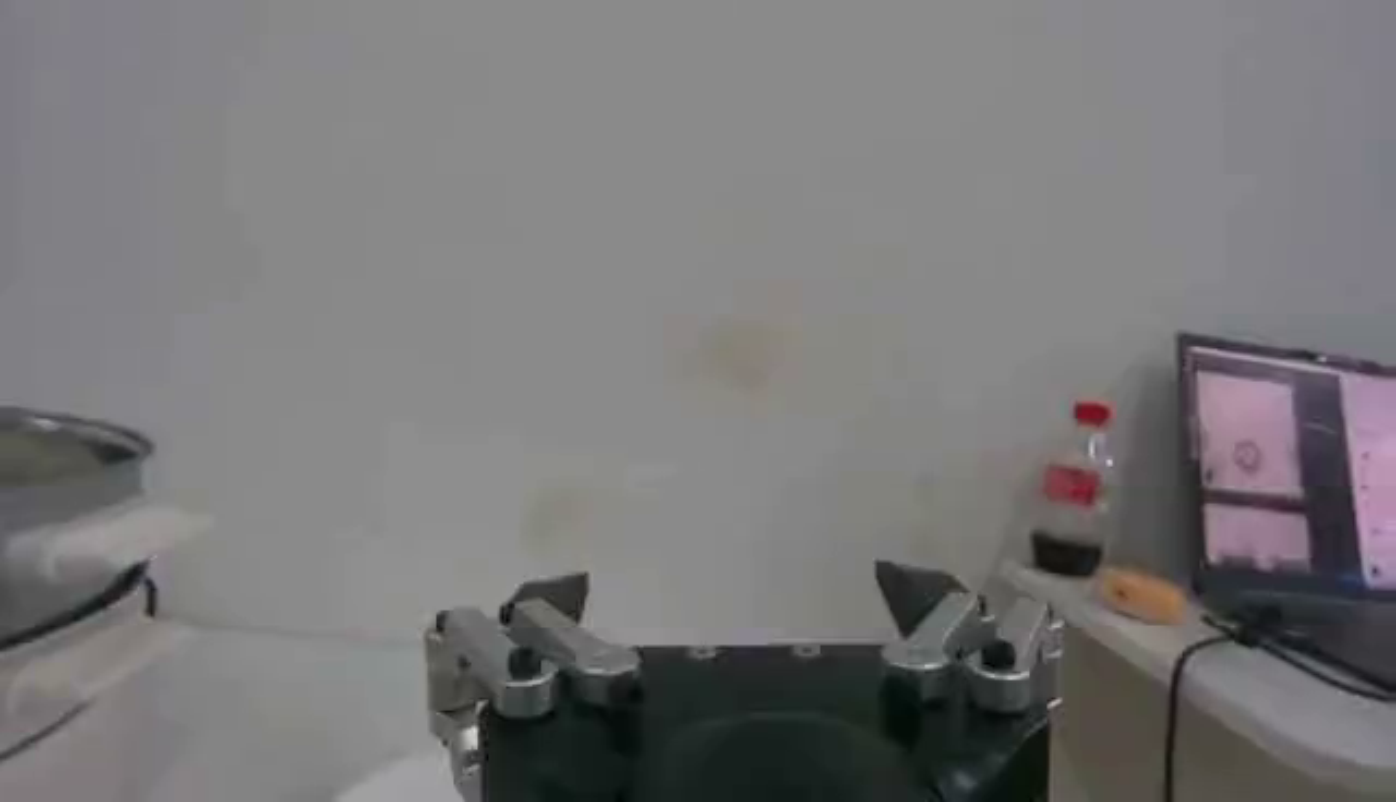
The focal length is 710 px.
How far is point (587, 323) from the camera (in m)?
0.673
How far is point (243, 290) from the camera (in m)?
0.655
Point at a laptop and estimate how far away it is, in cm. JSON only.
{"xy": [1288, 410], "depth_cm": 71.0}
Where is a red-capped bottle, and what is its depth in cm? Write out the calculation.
Position in the image: (1078, 474)
Opposite edges: (1063, 574), (1093, 402)
Apparent size = √((1093 − 1063)² + (574 − 402)²) = 175 px
Actual size ≈ 16.6 cm
Distance from the camera = focal length × actual size / apparent size = 710 × 16.6 / 175 = 67.3 cm
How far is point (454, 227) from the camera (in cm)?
65.6
